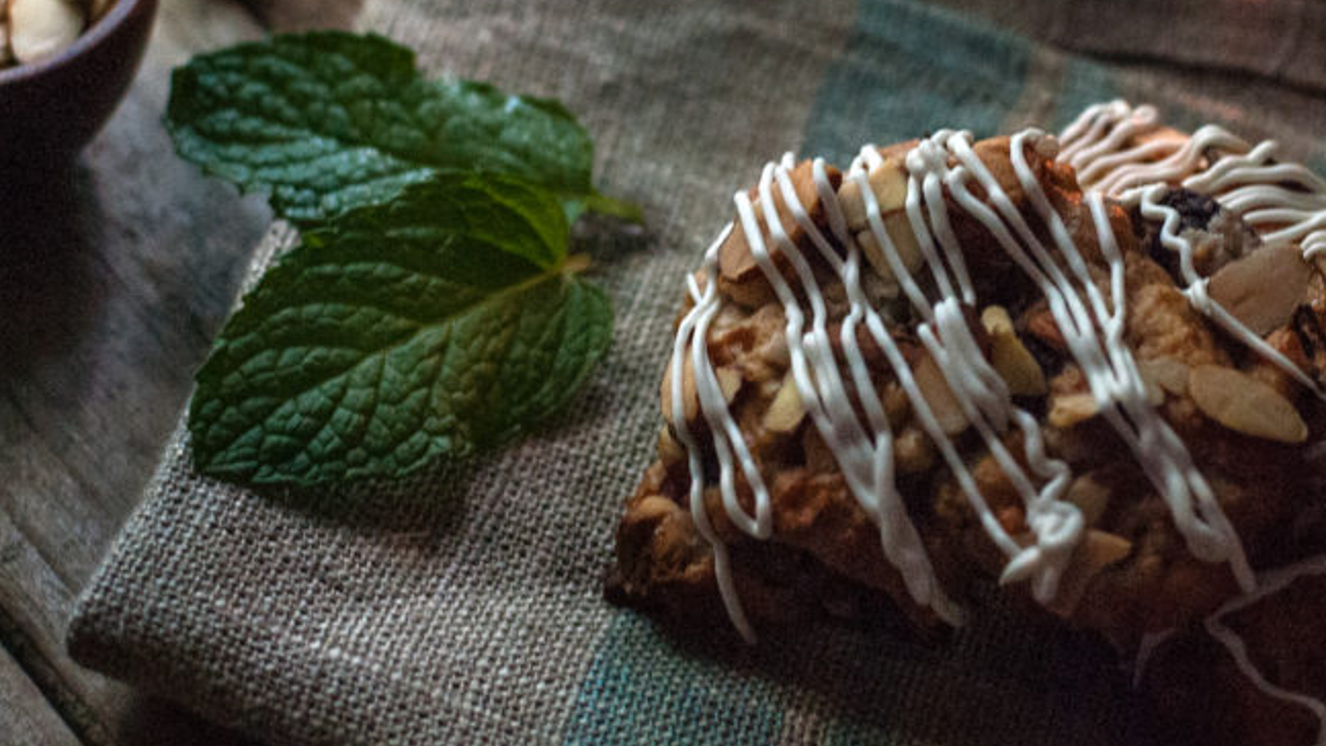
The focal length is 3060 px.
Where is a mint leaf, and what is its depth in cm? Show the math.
Pixel: (363, 126)
Edge pixels: (171, 103), (589, 154)
Span in pixels = √((589 - 171)² + (154 - 103)²) = 421 px
Physical span ≈ 5.5 cm
Depth = focal length · physical span / span in pixels = 3060 · 5.5 / 421 = 40.0 cm
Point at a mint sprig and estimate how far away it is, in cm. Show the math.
Pixel: (386, 263)
Edge pixels: (357, 37), (421, 470)
Span in pixels = √((421 - 357)² + (470 - 37)²) = 438 px
Physical span ≈ 5.5 cm
Depth = focal length · physical span / span in pixels = 3060 · 5.5 / 438 = 38.4 cm
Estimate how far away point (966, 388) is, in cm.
34.7
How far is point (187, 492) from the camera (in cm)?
36.9
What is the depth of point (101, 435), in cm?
39.3
